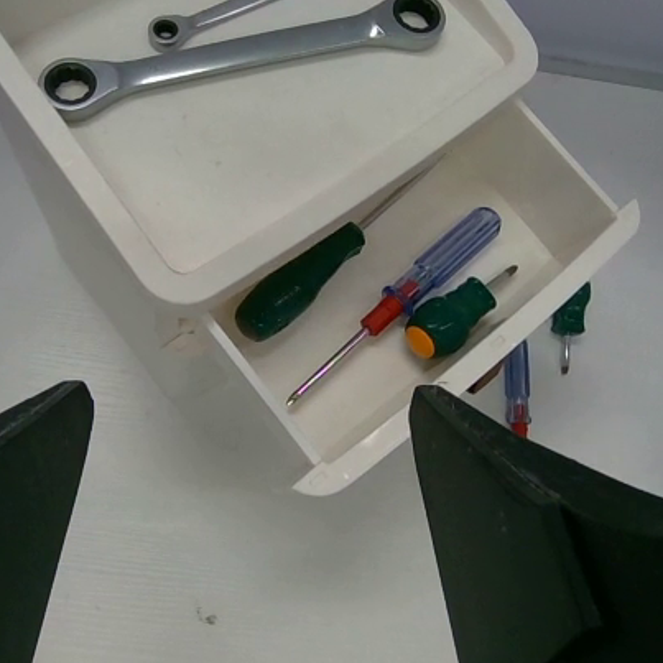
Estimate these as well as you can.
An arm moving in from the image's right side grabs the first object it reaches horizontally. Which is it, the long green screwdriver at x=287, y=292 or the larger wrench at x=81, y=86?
the long green screwdriver
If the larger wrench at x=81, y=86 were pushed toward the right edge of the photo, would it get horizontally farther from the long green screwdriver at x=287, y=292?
no
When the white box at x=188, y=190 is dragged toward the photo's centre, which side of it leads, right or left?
right
